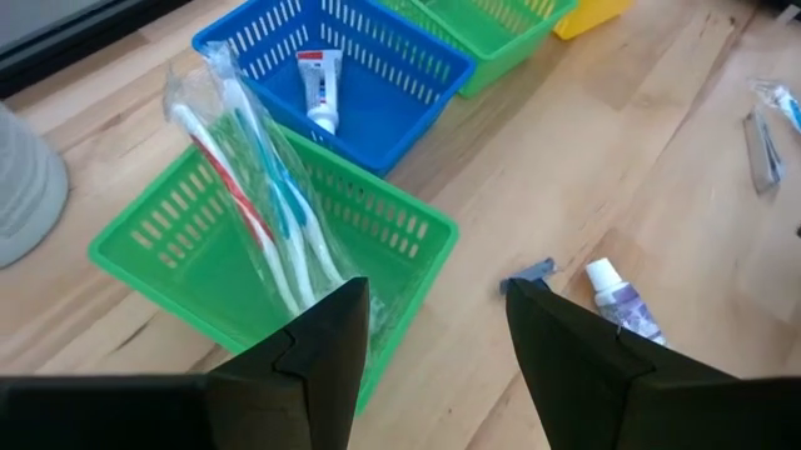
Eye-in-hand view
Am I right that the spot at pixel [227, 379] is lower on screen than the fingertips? Yes.
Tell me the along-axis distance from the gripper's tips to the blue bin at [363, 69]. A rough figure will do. It's 10in.
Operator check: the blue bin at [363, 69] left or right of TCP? That's left.
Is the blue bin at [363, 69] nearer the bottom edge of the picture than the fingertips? No.
